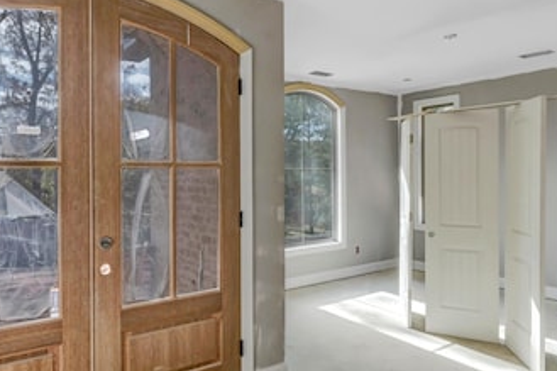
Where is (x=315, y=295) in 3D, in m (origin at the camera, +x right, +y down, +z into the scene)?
(0.42, 1.26, 5.00)

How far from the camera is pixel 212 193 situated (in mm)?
2513

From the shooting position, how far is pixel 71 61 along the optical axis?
80.5 inches

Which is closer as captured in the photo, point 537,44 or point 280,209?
point 280,209

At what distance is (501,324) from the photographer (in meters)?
3.95

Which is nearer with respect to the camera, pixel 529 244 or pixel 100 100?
pixel 100 100

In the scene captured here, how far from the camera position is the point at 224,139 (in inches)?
100

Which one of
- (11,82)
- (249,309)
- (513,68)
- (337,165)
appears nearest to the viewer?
(11,82)

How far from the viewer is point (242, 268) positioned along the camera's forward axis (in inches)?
104

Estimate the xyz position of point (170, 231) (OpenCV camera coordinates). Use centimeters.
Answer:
(-58, 25, 236)

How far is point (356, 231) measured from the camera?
590cm

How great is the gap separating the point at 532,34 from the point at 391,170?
289 cm

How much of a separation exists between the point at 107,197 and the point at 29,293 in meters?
0.55

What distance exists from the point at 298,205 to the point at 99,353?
361cm

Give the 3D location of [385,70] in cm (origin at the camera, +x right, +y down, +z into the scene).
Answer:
(119, -128, 497)

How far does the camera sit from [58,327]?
6.65ft

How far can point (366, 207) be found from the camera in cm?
604

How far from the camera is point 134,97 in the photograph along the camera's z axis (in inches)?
88.2

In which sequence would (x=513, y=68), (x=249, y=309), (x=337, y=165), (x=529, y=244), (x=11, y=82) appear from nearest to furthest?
(x=11, y=82), (x=249, y=309), (x=529, y=244), (x=513, y=68), (x=337, y=165)

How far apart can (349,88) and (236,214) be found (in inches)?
148

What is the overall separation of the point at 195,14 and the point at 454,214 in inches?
105

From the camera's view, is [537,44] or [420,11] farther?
[537,44]

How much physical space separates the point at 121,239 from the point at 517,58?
4223 mm
